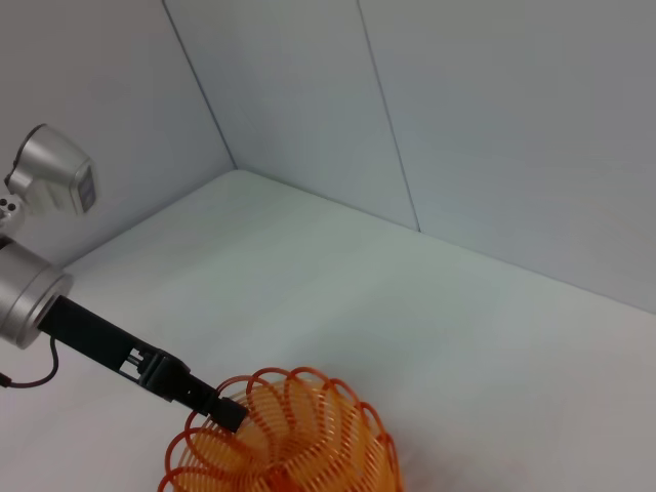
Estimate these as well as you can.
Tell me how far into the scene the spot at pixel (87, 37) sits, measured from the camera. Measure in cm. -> Depth: 75.1 cm.
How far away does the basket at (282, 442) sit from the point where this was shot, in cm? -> Around 41.9 cm.
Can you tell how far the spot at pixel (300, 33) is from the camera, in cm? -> Approximately 57.1 cm.
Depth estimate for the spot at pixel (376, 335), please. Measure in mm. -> I'd estimate 505 mm.
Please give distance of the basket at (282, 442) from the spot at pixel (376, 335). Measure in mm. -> Somewhere around 125 mm.
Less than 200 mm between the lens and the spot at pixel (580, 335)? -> no
